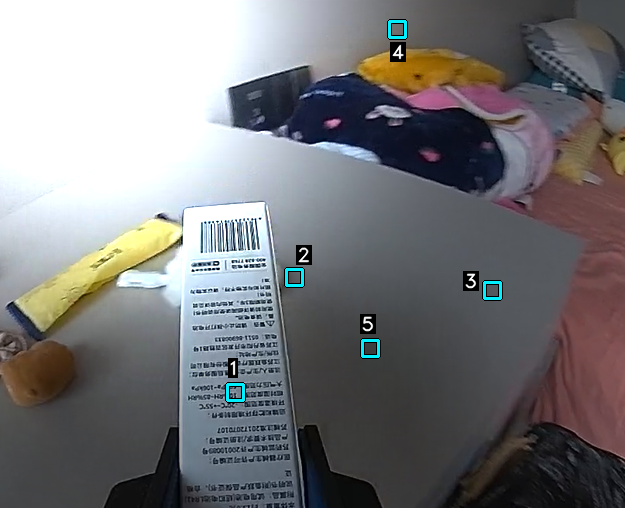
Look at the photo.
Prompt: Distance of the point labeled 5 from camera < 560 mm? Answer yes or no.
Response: Yes.

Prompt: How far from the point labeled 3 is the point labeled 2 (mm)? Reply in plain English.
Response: Straight line: 136 mm.

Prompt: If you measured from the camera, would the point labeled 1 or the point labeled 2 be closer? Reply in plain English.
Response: The nearer one is the point labeled 1.

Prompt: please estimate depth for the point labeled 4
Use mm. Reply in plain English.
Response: Depth: 898 mm.

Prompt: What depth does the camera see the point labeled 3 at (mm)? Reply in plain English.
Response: Looks like 308 mm.

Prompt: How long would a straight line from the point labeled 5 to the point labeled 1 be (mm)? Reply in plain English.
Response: Straight line: 169 mm.

